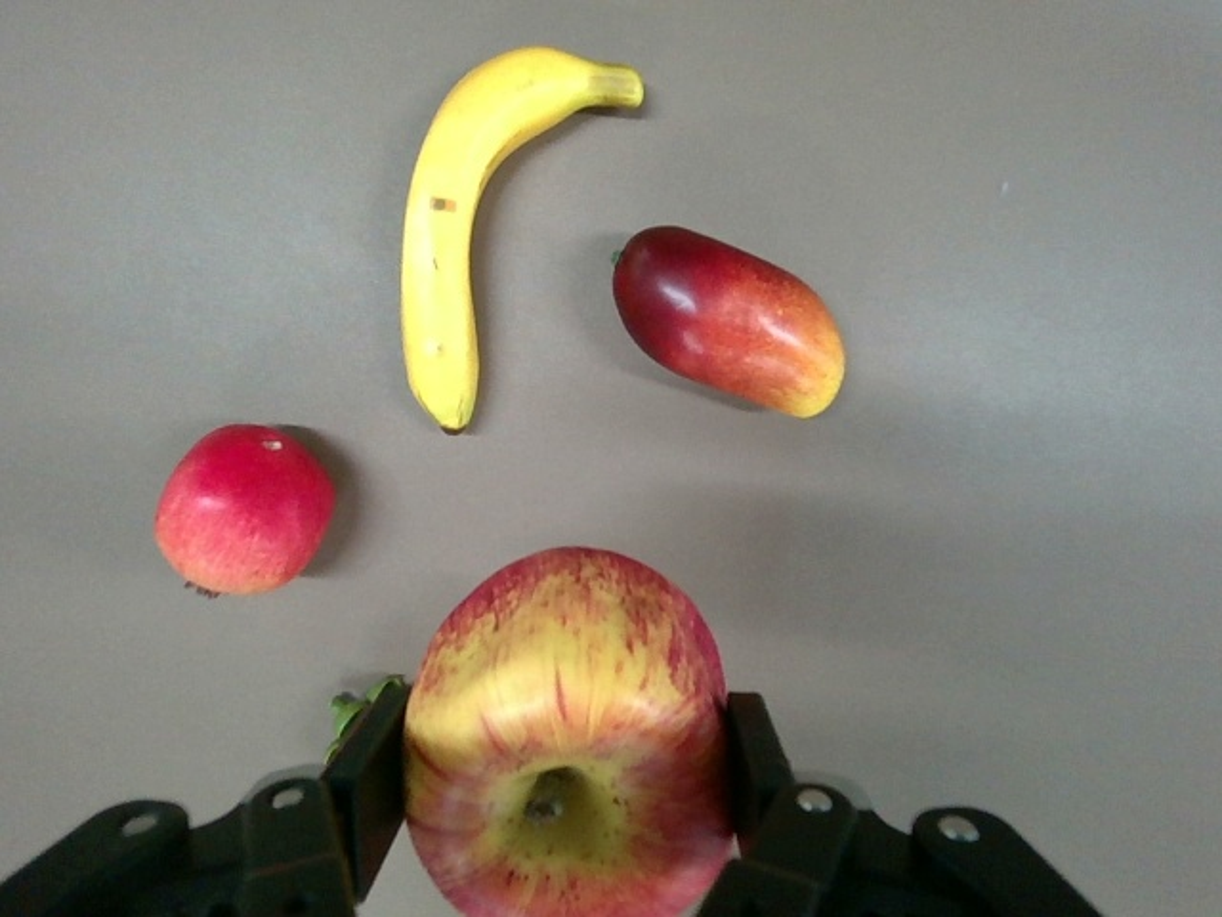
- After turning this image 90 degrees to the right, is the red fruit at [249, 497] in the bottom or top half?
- Top.
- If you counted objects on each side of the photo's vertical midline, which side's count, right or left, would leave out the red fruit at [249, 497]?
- Right.
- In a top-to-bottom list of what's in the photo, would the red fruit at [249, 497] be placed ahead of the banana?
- No.
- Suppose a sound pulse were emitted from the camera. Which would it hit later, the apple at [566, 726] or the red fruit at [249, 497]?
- The red fruit.
